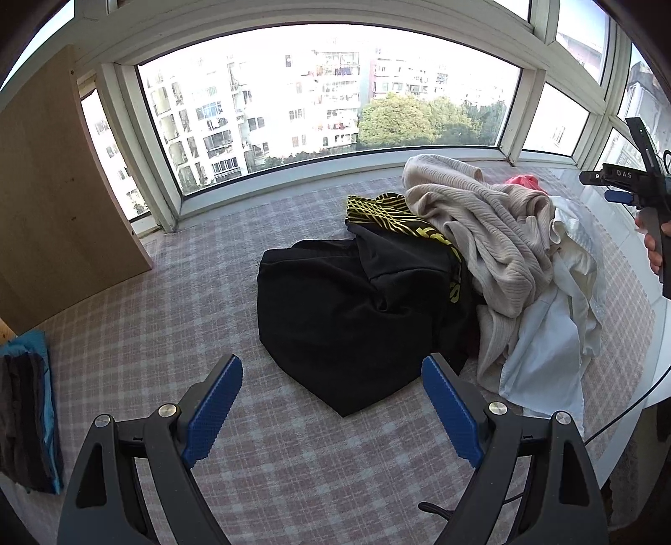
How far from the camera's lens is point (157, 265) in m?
0.36

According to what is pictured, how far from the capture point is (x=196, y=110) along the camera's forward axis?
303mm

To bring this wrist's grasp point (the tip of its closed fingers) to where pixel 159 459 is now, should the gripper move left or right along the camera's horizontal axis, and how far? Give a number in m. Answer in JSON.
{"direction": "left", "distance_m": 0.045}

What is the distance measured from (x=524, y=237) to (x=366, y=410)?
25.7cm

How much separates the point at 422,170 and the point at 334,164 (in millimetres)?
197

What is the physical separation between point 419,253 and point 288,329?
6.84 inches

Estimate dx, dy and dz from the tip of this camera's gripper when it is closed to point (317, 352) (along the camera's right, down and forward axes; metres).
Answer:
(-0.014, 0.037, 0.135)

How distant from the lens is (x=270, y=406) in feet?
0.81

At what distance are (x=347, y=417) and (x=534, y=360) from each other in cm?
22.5

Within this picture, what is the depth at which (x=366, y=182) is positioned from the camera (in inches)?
18.12

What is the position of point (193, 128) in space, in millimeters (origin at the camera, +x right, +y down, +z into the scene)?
(-230, -260, 326)

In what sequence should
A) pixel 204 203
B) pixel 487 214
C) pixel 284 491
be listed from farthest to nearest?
pixel 204 203 → pixel 487 214 → pixel 284 491

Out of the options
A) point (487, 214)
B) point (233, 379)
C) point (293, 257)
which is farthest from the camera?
point (293, 257)

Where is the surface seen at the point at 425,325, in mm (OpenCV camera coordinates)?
(101, 44, 259)

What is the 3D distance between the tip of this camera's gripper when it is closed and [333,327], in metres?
0.14

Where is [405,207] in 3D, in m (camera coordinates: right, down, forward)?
(0.117, -0.121, 0.381)

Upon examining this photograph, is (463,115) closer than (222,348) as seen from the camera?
No

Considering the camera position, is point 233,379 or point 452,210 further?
point 452,210

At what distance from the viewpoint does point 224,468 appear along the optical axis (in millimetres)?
204

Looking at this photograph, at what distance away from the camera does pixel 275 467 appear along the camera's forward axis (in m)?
0.21

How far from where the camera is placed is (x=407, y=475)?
202 millimetres

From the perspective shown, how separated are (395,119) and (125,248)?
55.7 centimetres

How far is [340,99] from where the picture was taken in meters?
0.38

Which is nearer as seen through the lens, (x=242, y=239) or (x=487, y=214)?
(x=487, y=214)

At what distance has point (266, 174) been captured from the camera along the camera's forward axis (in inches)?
17.73

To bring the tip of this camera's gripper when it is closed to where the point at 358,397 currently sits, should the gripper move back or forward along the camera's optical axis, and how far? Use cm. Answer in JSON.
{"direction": "forward", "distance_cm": 11.3}

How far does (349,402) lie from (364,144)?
48.0 cm
